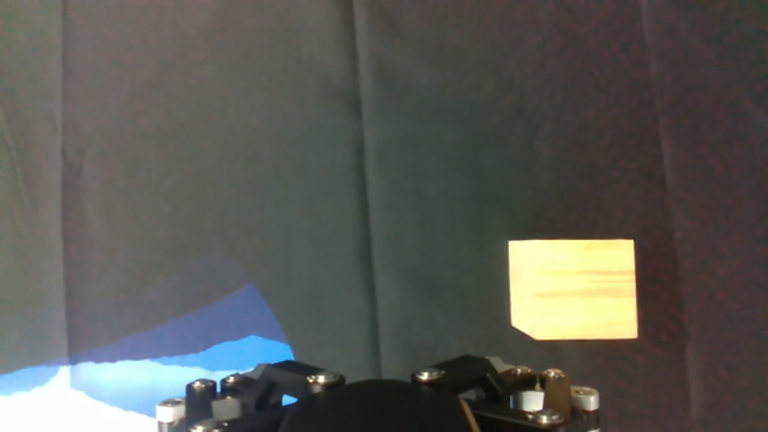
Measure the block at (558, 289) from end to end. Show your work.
True size: about 7.8 cm
Edges: (510, 290), (635, 288)
Size in pixels = sqrt((635 - 510)^2 + (290 - 288)^2) = 125 px
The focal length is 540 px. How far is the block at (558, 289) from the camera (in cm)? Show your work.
Depth = focal length * true size / size in pixels = 540 * 7.8 / 125 = 33.7 cm
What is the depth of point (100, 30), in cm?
38.9
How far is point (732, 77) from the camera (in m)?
0.40
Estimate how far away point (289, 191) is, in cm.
38.3
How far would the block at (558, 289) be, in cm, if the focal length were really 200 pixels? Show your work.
Depth = focal length * true size / size in pixels = 200 * 7.8 / 125 = 12.5 cm
